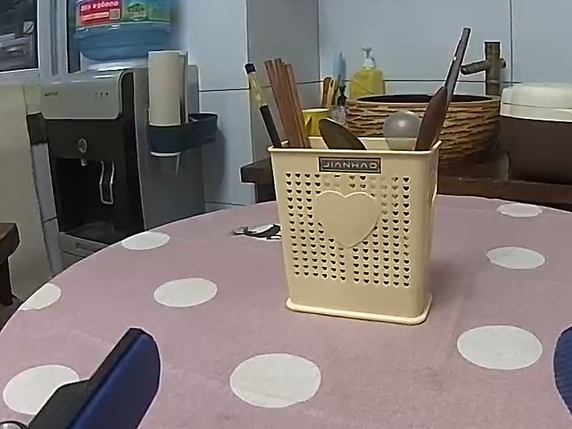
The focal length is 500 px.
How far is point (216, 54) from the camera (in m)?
1.190
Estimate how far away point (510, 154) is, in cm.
95.7
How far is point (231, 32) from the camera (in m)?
1.160
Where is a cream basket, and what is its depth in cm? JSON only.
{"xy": [357, 213], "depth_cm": 41.4}
